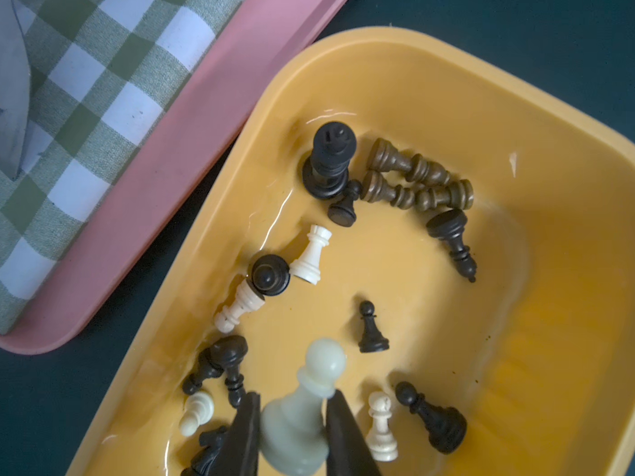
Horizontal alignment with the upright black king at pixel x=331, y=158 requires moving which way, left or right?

The upright black king at pixel x=331, y=158? right.

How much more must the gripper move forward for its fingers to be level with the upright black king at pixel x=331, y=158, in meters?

0.061 m.

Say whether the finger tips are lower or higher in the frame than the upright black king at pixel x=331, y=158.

In the frame, the finger tips appear lower than the upright black king at pixel x=331, y=158.

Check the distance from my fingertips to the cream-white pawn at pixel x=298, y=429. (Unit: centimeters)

The cream-white pawn at pixel x=298, y=429 is 1.2 cm away.

